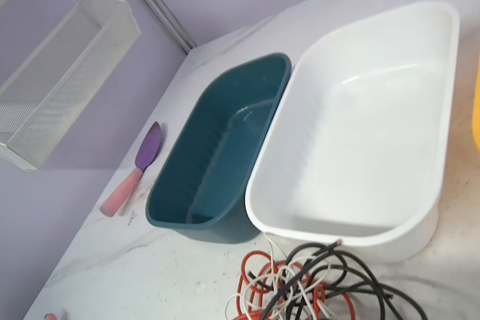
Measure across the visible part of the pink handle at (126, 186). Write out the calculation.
True span ≈ 10.0 cm
Endpoints: (104, 214), (140, 170)
Span in pixels = √((140 − 104)² + (214 − 170)²) = 57 px
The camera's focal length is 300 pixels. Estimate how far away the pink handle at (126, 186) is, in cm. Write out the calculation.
Distance = focal length × true span / span in pixels = 300 × 10.0 / 57 = 52.6 cm
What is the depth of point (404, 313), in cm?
22.0
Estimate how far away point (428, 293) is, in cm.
21.7
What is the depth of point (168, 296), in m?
0.363
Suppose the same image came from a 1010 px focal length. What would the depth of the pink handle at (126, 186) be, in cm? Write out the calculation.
Distance = focal length × true span / span in pixels = 1010 × 10.0 / 57 = 177.2 cm
